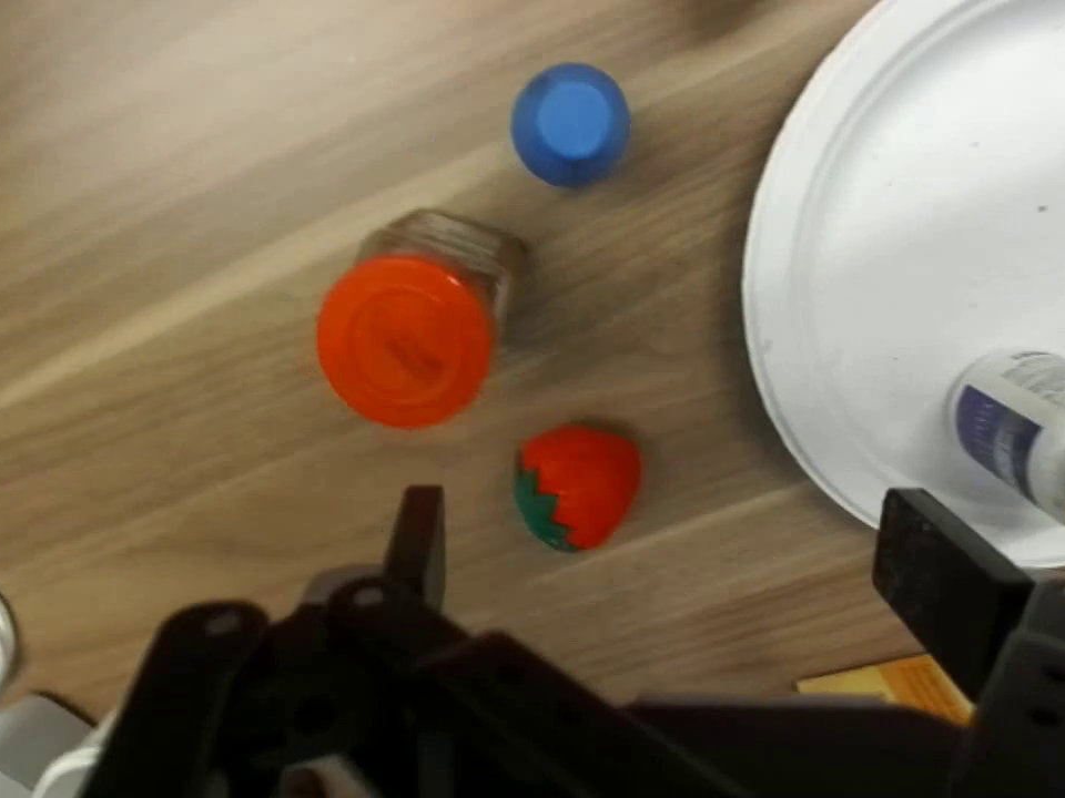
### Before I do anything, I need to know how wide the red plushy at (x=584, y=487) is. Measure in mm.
It measures about 45 mm.

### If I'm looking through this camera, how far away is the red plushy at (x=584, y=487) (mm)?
Looks like 282 mm.

